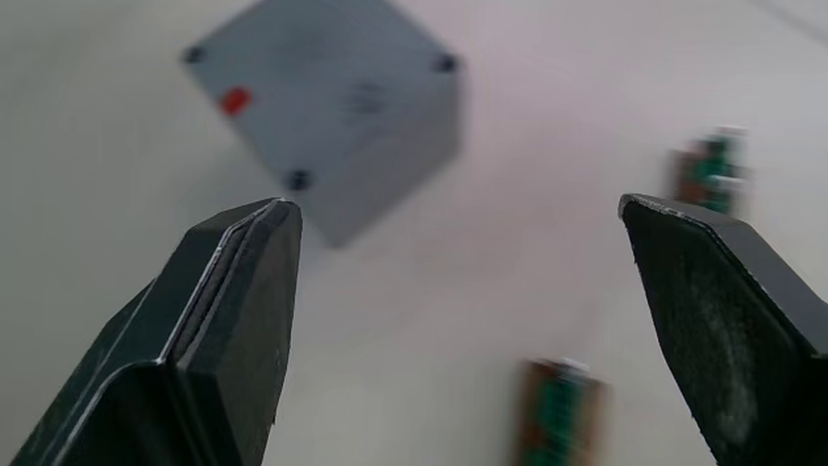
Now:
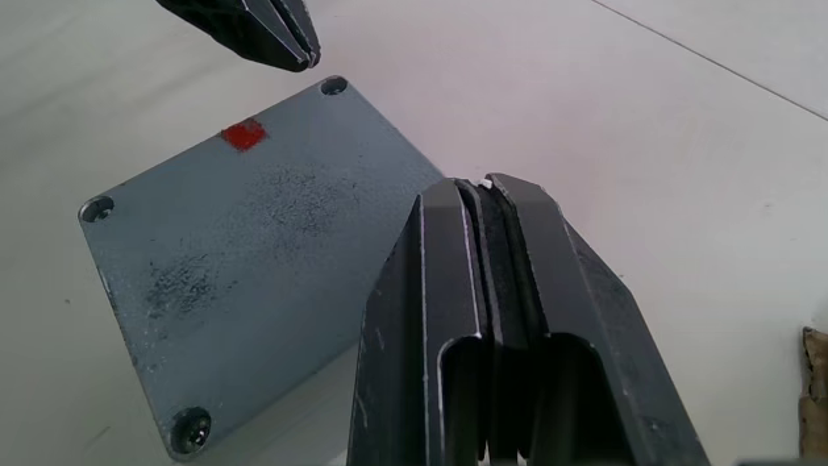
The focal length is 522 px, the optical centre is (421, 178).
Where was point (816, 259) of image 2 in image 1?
[741, 90]
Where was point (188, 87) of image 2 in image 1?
out of view
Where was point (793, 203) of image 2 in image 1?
[733, 46]
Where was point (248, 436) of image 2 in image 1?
[323, 211]
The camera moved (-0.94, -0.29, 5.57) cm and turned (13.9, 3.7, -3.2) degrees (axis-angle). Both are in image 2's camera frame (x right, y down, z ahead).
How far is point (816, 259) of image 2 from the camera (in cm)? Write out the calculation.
In image 1: (741, 90)
Lens distortion: small
With the camera's turn undone = (741, 90) rotated by (-13.9, -3.7, 3.2) degrees = (695, 235)
Disparity in x = 695 - 816 = -121 px
Pixels from centre = 695 - 421 = 274 px
Depth = (focal length * move right - pixels from centre * move ahead) / disparity = (522 * (-0.94) - 274 * 5.57) / (-121) = (-490.68 - 1526.18) / (-121) = -2016.86 / (-121) = 16.7 cm
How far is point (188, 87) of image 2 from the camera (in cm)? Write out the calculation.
In image 1: out of view, so can't triangulate
Depth ≈ 23.4 cm
